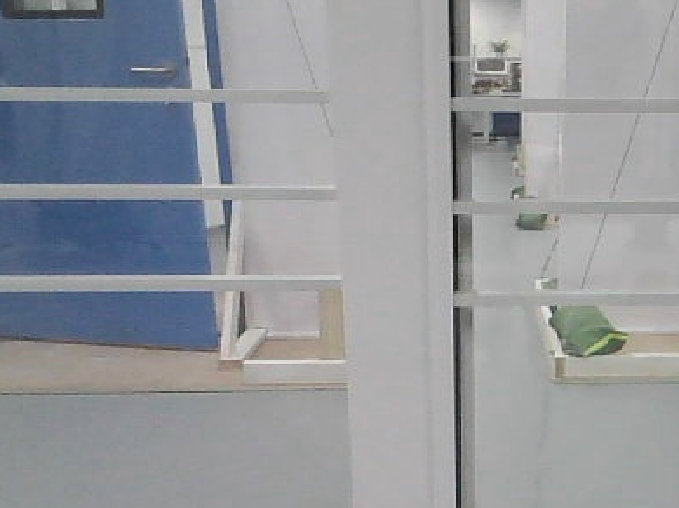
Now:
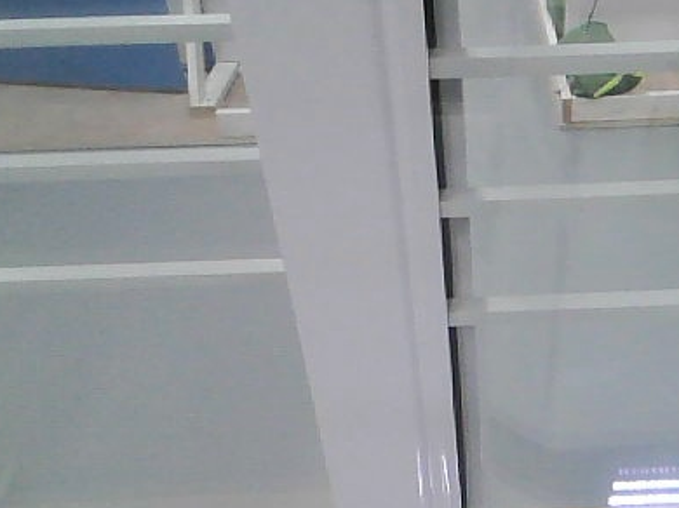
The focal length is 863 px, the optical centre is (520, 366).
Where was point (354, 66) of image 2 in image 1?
[399, 77]
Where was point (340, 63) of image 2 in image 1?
[389, 75]
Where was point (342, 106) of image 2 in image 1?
[388, 105]
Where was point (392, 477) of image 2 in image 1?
[399, 456]
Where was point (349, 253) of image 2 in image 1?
[382, 227]
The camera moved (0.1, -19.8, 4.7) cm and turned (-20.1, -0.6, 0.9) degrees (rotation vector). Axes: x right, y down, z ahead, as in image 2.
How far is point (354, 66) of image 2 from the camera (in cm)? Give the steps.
Same point in image 1: (399, 77)
Lens distortion: small
Without the rotation = (399, 77) rotated by (20.1, 0.6, -0.9) degrees = (375, -320)
Parallax in y = -320 - 66 = -386 px
Pixels from centre = -320 - 366 = -686 px
Depth = (focal length * move down - pixels from centre * move ahead) / parallax = (863 * (-19.8) - (-686) * 4.7) / (-386) = (-17087.4 - (-3224.2)) / (-386) = -13863.2 / (-386) = 35.9 cm
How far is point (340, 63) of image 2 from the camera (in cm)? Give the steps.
Same point in image 1: (389, 75)
Lens distortion: small
Without the rotation = (389, 75) rotated by (20.1, 0.6, -0.9) degrees = (363, -322)
Parallax in y = -322 - 63 = -385 px
Pixels from centre = -322 - 366 = -688 px
Depth = (focal length * move down - pixels from centre * move ahead) / parallax = (863 * (-19.8) - (-688) * 4.7) / (-385) = (-17087.4 - (-3233.6)) / (-385) = -13853.8 / (-385) = 36.0 cm
